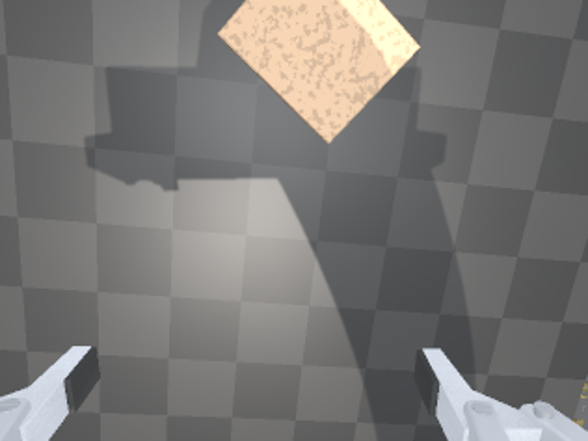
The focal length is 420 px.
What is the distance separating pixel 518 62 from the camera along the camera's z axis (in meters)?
0.245

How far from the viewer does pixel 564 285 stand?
0.285 metres

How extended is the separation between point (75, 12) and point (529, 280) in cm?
32.0

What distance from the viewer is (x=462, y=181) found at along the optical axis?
0.262m

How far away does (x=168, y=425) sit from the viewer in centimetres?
29.3

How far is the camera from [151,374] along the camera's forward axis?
28.2 centimetres

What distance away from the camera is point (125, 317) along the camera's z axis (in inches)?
10.63

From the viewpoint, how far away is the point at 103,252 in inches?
10.17

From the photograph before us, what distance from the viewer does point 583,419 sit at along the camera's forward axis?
1.501m

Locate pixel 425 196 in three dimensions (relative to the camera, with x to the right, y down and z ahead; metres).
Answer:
(0.082, -0.015, 0.262)

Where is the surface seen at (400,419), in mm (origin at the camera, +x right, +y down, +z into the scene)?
(78, 146, 304)
